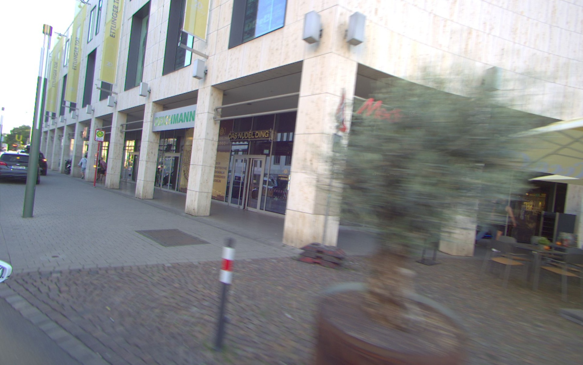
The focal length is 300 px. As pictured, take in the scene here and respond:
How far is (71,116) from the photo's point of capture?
77.5ft

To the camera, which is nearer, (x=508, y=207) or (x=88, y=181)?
(x=508, y=207)

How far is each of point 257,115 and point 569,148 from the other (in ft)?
21.9

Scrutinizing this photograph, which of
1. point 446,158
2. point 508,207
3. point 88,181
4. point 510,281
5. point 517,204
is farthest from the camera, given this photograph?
point 88,181

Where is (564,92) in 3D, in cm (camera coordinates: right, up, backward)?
(129, 45, -142)

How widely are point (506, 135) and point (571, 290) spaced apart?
707 cm

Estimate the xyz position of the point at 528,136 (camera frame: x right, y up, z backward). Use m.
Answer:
(1.16, 0.26, -1.48)

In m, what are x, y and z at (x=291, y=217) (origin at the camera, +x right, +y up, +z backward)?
(-0.02, -0.59, -7.00)

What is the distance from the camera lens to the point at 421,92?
4.45 feet

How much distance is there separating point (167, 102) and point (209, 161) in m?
4.69

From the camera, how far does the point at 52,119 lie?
30440 mm

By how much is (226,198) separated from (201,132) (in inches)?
200

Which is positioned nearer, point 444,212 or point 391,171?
point 444,212

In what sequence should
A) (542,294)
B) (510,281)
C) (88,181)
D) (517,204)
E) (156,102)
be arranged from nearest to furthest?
(517,204) < (542,294) < (510,281) < (156,102) < (88,181)

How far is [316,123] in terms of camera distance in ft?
21.9

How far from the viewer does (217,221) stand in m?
9.61

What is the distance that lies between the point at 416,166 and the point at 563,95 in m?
0.74

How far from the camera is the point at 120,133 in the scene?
17.1 m

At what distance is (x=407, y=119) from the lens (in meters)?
1.75

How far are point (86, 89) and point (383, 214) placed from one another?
28.2 meters

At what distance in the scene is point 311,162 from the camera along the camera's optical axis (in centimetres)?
668

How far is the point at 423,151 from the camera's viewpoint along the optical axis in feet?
5.45

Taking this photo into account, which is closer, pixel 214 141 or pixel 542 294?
pixel 542 294
